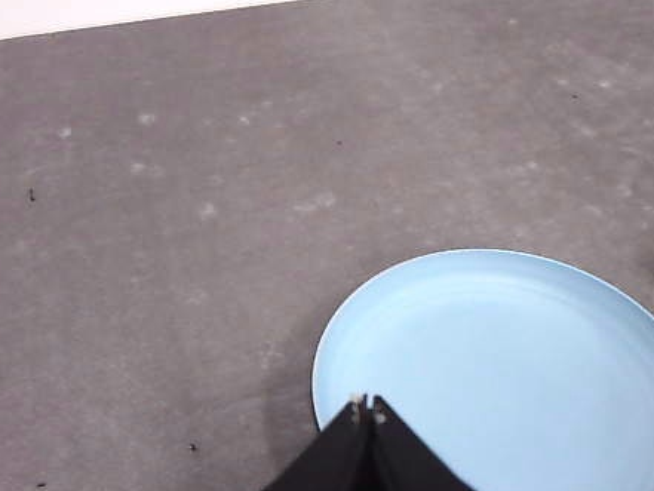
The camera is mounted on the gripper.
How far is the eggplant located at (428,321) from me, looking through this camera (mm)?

Not visible.

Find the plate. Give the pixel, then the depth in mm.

(512,398), 361 millimetres

